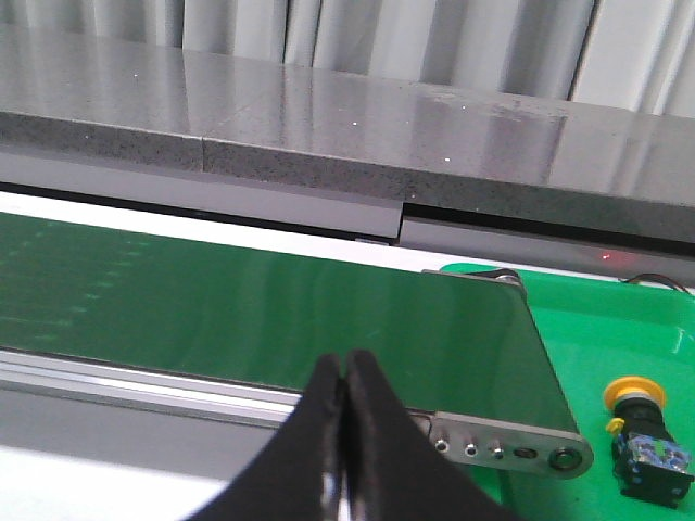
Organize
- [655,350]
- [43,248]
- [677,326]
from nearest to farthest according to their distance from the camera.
[43,248], [655,350], [677,326]

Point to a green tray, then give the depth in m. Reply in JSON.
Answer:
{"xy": [586, 327], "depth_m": 0.492}

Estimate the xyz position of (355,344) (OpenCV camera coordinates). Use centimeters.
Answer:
(0.7, 5.8, 31.9)

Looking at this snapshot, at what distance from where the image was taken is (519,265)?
606mm

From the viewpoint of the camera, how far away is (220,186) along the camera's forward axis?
1.951 feet

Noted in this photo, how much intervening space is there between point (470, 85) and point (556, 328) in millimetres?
784

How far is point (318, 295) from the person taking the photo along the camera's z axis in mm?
362

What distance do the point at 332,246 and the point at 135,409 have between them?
1.073ft

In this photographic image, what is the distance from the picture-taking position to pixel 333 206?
0.597m

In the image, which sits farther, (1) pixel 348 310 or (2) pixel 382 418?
(1) pixel 348 310

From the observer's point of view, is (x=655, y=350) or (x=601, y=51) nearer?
(x=655, y=350)

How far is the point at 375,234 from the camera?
61.1 cm

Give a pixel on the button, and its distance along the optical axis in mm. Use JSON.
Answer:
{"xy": [641, 429], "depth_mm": 332}

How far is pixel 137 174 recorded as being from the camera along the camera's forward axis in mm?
594

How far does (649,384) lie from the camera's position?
0.364 meters

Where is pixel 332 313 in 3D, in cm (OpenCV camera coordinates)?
(-0.7, 4.2, 34.6)

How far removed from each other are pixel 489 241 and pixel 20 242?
1.475 ft

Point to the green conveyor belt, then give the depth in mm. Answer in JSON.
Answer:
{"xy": [251, 309], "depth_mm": 339}

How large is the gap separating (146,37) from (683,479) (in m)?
1.211

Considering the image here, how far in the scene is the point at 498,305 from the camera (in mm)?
376
